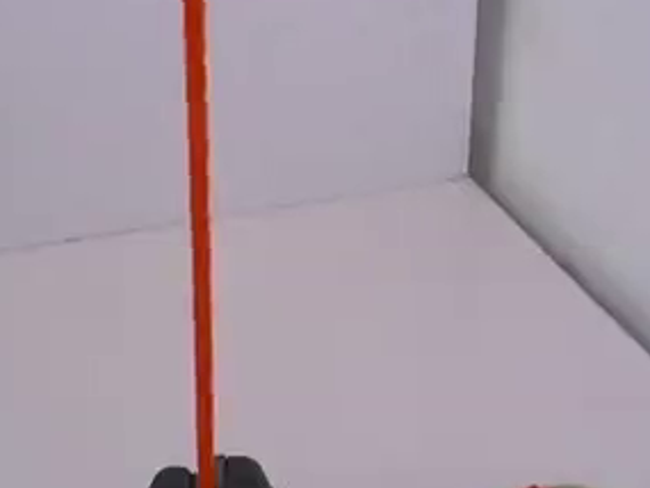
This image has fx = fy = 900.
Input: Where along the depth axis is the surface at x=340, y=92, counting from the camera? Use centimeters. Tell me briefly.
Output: The surface at x=340, y=92 appears at a camera distance of 90.4 centimeters.
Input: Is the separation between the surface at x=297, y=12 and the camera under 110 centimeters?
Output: yep
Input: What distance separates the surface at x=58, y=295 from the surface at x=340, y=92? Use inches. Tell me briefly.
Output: Measured in 3D, the distance from the surface at x=58, y=295 to the surface at x=340, y=92 is 13.5 inches.
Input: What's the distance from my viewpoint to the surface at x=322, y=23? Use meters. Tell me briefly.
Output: The camera sees the surface at x=322, y=23 at a depth of 0.863 meters.
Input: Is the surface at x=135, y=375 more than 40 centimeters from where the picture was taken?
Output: yep
